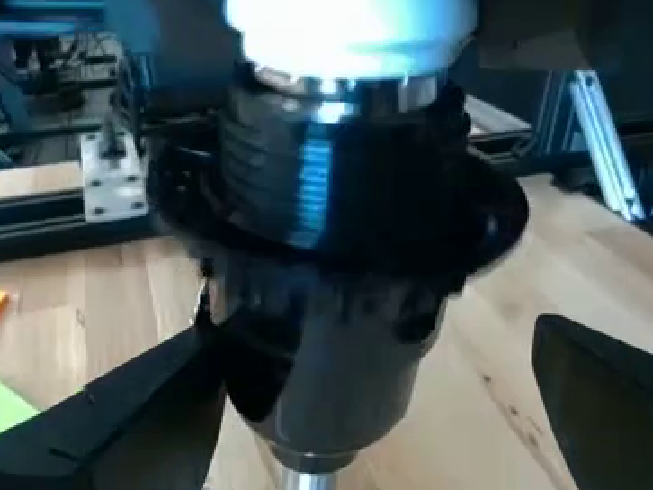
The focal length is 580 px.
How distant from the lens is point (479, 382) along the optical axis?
35.0 cm

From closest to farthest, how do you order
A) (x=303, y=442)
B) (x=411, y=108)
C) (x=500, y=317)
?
(x=411, y=108), (x=303, y=442), (x=500, y=317)

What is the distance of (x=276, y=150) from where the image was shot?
7.6 centimetres

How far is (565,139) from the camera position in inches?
22.10

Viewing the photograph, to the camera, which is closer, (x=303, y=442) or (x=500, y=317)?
(x=303, y=442)

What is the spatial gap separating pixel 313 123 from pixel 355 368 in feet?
0.12

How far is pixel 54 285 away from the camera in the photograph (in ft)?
1.43

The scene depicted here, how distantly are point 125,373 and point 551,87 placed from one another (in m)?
0.54

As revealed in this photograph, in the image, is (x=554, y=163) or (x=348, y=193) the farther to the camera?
(x=554, y=163)

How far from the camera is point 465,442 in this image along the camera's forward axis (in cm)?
31.1

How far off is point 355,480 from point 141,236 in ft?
0.95

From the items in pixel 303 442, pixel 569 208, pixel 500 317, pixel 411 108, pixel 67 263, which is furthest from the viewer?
pixel 569 208

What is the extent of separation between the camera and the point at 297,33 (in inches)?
2.82

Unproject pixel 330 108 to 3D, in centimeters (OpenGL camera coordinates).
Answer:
(0.0, 1.7, -7.3)

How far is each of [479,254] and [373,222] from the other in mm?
16

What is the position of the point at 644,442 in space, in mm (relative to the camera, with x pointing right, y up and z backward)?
(41, -25, -74)

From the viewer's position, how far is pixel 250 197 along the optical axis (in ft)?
0.27

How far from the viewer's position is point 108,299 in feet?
1.38

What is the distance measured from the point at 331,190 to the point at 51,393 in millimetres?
325

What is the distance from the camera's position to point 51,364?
36.3 centimetres

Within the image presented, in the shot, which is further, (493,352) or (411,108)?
(493,352)

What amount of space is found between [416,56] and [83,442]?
6.0cm

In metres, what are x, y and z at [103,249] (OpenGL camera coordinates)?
(-0.182, -0.004, -0.478)
